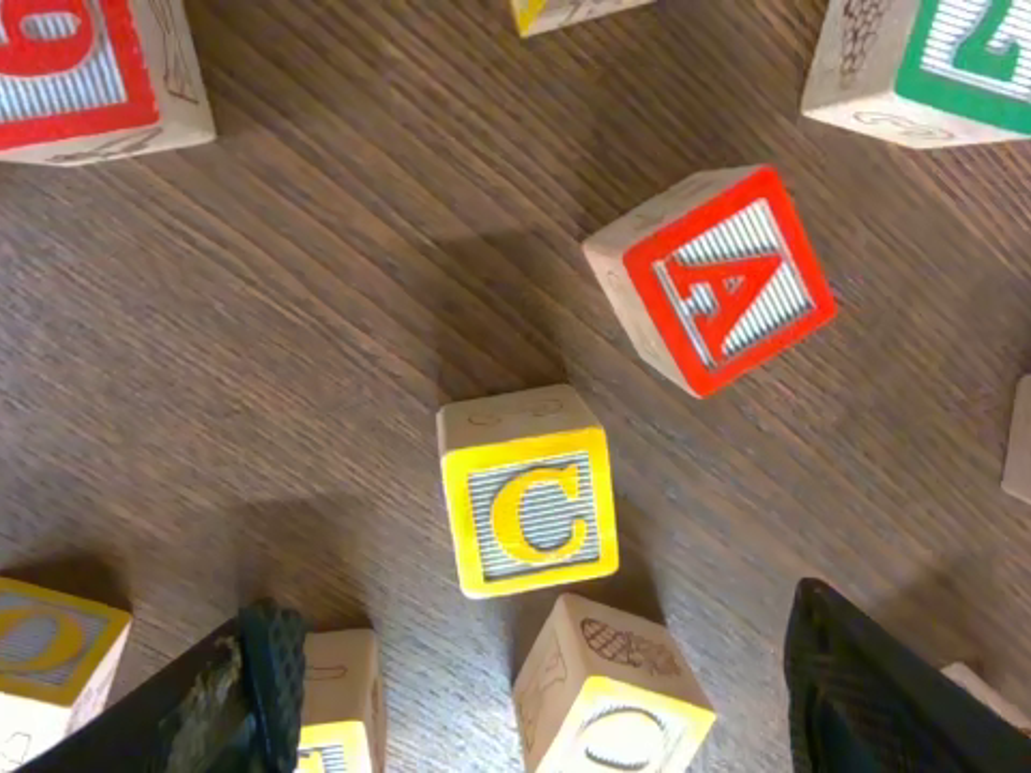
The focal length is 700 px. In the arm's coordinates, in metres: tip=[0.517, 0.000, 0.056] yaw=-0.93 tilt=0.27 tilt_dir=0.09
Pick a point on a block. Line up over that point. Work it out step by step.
Block: pixel (523, 439)
Going straight down, the gripper lands at: (491, 535)
Offset right in the image ≈ 0.005 m
Offset up in the image ≈ 0.017 m
Image right, in the arm's axes = (cos(yaw), sin(yaw)) = (cos(-0.93), sin(-0.93)) = (0.598, -0.802)
Image up, in the arm's axes = (-sin(yaw), cos(yaw)) = (0.802, 0.598)
Move = offset right × image right + offset up × image up = 0.005 × (0.598, -0.802) + 0.017 × (0.802, 0.598) = (0.017, 0.006) m
Goal = tip + move = (0.517, 0.000) + (0.017, 0.006) = (0.534, 0.006) m
Length of the move = √(0.017² + 0.006²) = 0.018 m
Already lined up (within 0.02 m)? 0.018 < 0.02, so yes
